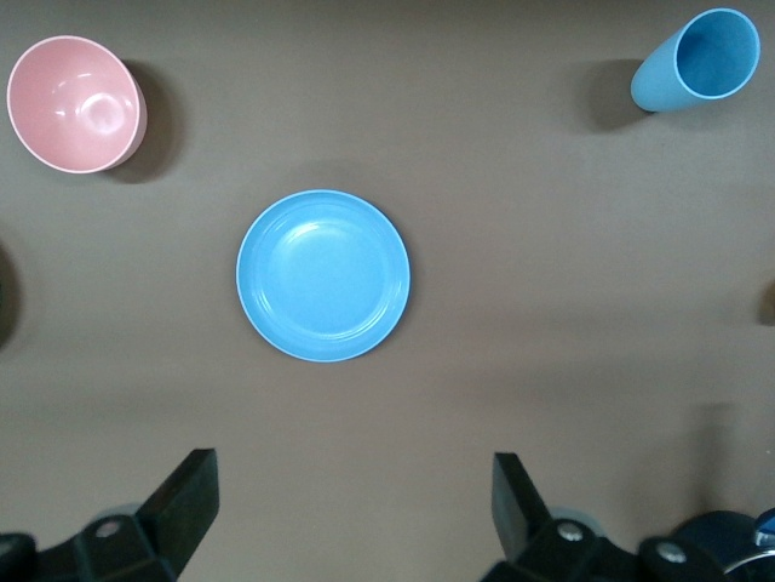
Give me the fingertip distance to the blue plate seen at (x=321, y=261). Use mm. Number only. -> 405
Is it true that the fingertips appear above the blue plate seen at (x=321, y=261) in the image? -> no
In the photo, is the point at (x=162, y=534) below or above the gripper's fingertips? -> below
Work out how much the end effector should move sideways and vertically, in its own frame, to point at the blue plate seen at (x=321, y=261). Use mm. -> left 66, then up 51
